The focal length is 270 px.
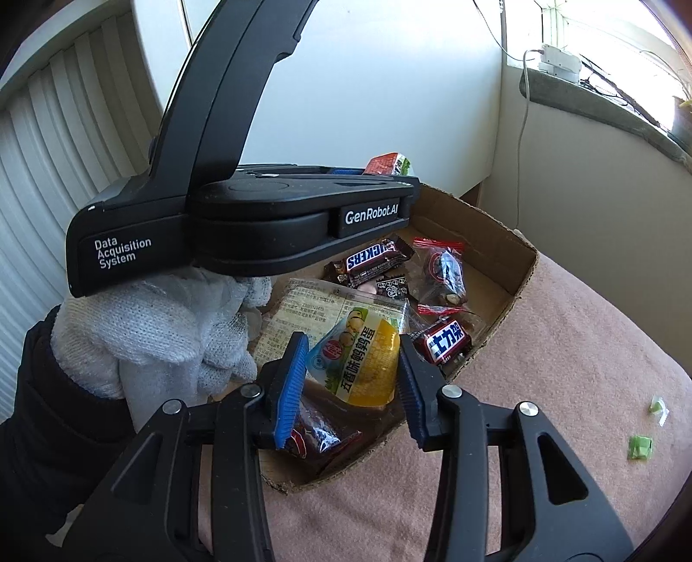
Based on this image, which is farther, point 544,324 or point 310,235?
point 544,324

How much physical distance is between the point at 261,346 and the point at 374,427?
0.10 m

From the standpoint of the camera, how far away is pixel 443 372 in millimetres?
146

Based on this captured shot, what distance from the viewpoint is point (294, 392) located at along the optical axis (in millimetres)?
83

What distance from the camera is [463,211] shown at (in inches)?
9.27

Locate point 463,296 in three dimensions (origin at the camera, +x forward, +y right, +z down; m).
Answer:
(0.207, 0.097, 0.020)

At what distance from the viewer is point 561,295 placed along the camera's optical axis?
0.21 m

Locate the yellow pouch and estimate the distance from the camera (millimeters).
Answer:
(363,368), 98 millimeters

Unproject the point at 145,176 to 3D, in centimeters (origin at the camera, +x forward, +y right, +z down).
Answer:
(4.9, -5.0, -2.4)

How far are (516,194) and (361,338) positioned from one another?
66.9 cm

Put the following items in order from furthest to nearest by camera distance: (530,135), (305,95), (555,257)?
(555,257), (530,135), (305,95)

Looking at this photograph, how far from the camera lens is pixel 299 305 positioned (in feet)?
0.65

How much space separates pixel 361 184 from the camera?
85 millimetres

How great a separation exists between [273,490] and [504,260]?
0.27 meters

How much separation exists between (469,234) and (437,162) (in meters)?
0.25

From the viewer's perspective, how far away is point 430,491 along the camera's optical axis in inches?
5.07

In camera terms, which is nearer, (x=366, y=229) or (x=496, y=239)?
(x=366, y=229)

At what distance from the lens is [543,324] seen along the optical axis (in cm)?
19.9
